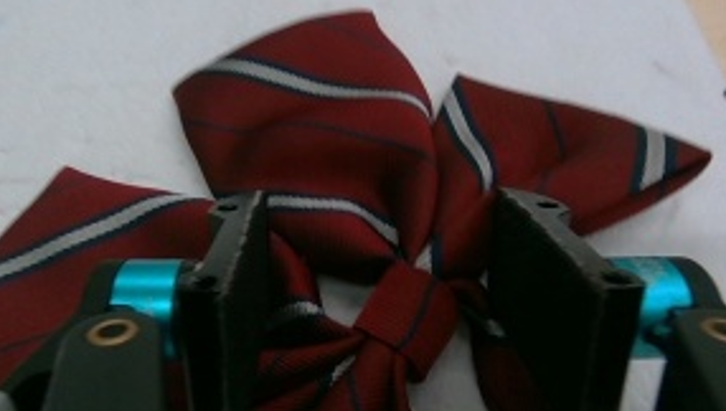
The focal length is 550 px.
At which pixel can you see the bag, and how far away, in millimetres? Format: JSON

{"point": null, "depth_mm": null}

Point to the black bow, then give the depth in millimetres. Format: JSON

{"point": null, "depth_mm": null}

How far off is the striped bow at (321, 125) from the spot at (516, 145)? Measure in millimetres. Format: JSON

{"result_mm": 44}

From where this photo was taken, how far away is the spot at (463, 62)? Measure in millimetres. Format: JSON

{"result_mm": 152}

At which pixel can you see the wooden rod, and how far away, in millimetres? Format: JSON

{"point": null, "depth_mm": null}

